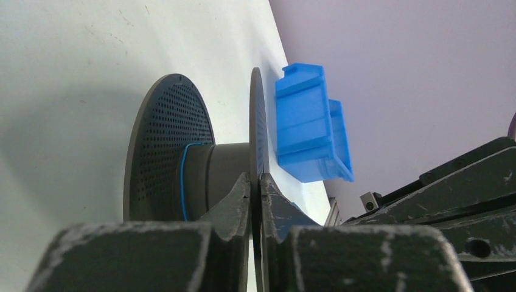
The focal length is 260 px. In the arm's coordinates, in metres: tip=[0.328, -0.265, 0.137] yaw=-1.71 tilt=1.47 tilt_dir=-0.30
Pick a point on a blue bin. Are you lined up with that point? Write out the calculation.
Blue bin: at (314, 158)
Where the gripper would land if lowered straight down: (167, 200)
Gap right in the image ≈ 0.287 m
Gap up in the image ≈ 0.151 m
Image right, in the arm's axes = (cos(yaw), sin(yaw)) = (cos(-1.71), sin(-1.71)) = (-0.139, -0.990)
Image up, in the arm's axes = (-sin(yaw), cos(yaw)) = (0.990, -0.139)
Move = gap right × image right + gap up × image up = 0.287 × (-0.139, -0.990) + 0.151 × (0.990, -0.139) = (0.110, -0.305) m
Target = tip + move = (0.328, -0.265) + (0.110, -0.305) = (0.438, -0.570) m
Distance to move = √(0.110² + (-0.305)²) = 0.324 m
Lined up (within 0.02 m)? 0.324 ≥ 0.02, so no
